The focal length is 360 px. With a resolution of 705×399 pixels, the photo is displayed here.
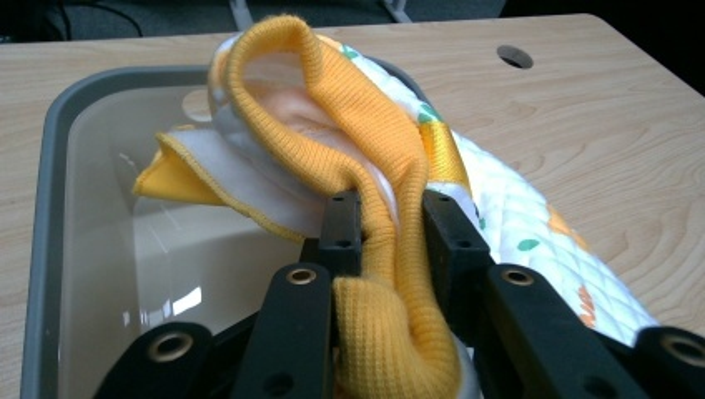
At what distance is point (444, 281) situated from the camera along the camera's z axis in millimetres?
80

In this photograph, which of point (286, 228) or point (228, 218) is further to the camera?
point (228, 218)

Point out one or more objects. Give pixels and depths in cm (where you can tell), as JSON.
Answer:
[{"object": "bin", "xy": [52, 167], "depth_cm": 14.6}, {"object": "cloth", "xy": [534, 233]}]

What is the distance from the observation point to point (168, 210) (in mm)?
236

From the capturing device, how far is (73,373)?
0.120 m

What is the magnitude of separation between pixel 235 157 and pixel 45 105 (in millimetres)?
239

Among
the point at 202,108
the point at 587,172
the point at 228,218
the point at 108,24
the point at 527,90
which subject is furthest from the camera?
the point at 108,24

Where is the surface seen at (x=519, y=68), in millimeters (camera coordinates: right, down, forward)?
(203, -160, 438)

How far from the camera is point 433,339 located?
0.076 meters

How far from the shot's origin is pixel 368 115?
0.120 metres

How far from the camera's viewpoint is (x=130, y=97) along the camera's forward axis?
190 millimetres

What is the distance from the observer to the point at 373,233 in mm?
98

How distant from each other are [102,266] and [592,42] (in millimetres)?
639

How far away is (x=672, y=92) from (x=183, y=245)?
61.7 centimetres

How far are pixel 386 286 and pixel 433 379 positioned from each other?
0.021 m

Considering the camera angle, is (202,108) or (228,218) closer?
(202,108)

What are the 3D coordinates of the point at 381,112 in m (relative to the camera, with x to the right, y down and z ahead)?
(0.010, -0.030, 0.122)

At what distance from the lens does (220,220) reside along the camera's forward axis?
0.788 feet
